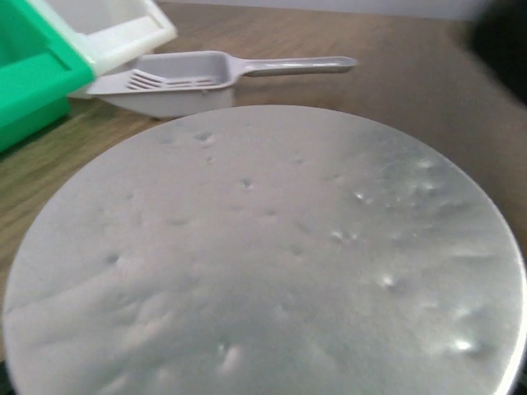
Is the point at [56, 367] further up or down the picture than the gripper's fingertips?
Down.
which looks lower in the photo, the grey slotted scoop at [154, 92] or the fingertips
The fingertips.
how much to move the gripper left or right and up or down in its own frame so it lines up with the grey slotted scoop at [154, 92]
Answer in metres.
Left: 0.078 metres and up: 0.046 metres.
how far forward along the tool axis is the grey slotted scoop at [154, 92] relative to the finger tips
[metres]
Roughly 0.160 metres.
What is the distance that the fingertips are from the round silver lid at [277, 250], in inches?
Roughly 1.9 inches.
